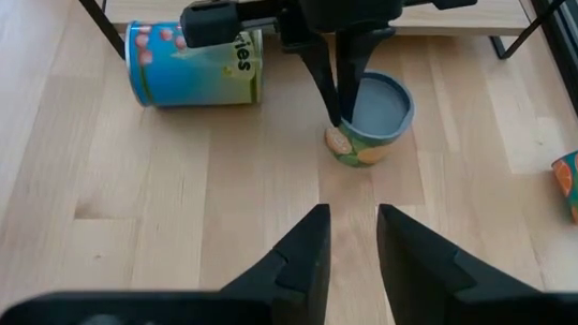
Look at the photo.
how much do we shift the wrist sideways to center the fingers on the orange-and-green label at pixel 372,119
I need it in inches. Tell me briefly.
Should be 1.0 in right.
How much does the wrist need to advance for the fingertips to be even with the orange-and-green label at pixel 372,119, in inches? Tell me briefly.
6.9 in forward.
